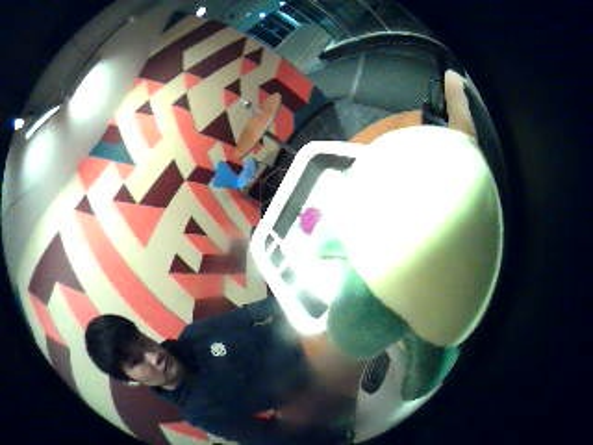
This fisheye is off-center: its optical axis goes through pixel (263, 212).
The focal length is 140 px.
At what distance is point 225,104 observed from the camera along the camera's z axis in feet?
6.866

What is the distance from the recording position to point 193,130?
2024 millimetres

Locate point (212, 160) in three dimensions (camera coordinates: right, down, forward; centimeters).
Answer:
(-87.5, -90.1, 230.1)

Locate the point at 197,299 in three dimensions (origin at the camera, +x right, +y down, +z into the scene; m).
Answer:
(-0.602, 0.796, 1.111)

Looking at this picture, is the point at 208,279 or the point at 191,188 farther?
the point at 191,188

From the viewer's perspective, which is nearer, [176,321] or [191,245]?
[176,321]

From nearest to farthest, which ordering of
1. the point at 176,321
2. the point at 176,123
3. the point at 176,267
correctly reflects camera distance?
the point at 176,321
the point at 176,267
the point at 176,123

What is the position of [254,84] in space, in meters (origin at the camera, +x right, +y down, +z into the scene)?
(-0.157, -2.387, 2.080)

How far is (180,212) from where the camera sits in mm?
1662

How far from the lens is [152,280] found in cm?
96.5

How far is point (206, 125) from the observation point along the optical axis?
2.108m

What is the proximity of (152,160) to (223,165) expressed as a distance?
3.439 feet

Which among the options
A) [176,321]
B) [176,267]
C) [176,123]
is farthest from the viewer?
[176,123]

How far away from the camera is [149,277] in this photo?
3.161 ft

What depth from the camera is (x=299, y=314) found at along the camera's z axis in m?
0.242

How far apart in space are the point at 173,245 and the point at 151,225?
342mm

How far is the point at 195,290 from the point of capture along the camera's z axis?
1.166m

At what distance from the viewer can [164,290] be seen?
978 millimetres

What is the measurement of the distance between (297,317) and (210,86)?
9.996ft

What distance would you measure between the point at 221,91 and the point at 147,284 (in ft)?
9.616

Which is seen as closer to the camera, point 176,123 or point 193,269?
point 193,269

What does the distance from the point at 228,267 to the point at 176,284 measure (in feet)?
2.104

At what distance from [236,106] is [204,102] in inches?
22.15
